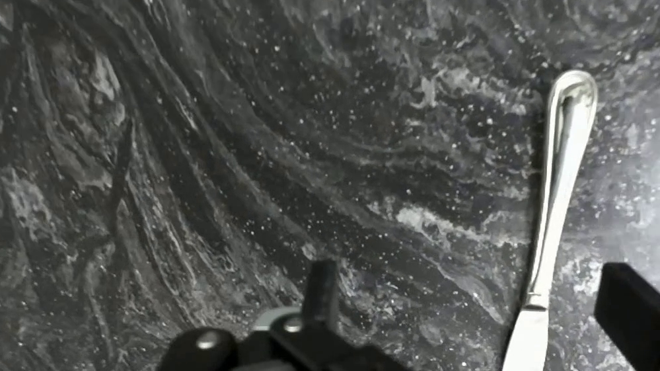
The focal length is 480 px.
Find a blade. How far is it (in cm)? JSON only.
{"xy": [524, 360], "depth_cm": 25.6}
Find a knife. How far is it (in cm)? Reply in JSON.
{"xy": [571, 106], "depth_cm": 22.1}
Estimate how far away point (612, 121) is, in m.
0.22
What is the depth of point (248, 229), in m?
0.27
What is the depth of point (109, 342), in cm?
29.9
